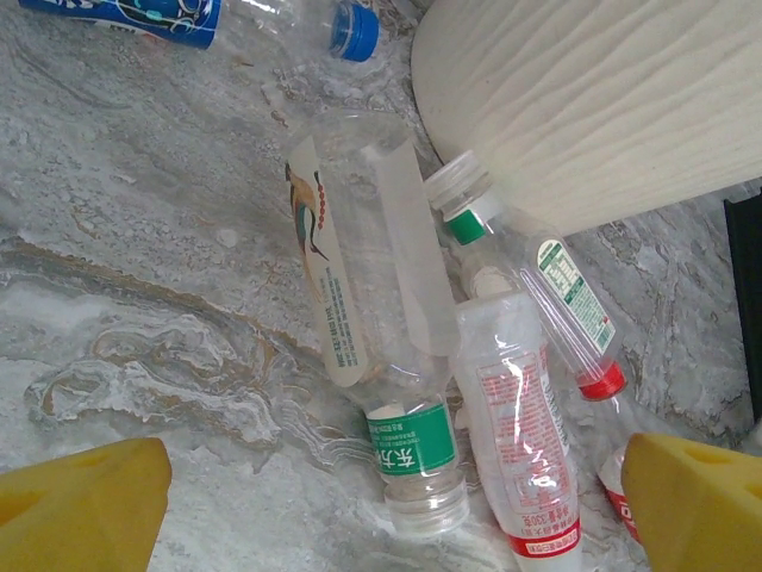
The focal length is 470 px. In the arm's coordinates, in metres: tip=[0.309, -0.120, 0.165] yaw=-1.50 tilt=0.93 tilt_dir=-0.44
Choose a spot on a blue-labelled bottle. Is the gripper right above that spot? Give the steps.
Blue-labelled bottle: pixel (339, 29)
Going straight down, the gripper lands at: (215, 453)
Gap right in the picture ≈ 0.034 m
Gap up in the picture ≈ 0.235 m
Picture right, in the arm's axes = (cos(yaw), sin(yaw)) = (cos(-1.50), sin(-1.50)) = (0.071, -0.997)
Picture up, in the arm's axes = (-sin(yaw), cos(yaw)) = (0.997, 0.071)
Move = gap right × picture right + gap up × picture up = 0.034 × (0.071, -0.997) + 0.235 × (0.997, 0.071) = (0.237, -0.017) m
Goal = tip + move = (0.309, -0.120) + (0.237, -0.017) = (0.546, -0.137) m
Distance to move = √(0.237² + (-0.017)²) = 0.238 m
Lined up (within 0.02 m)? 0.238 ≥ 0.02, so no
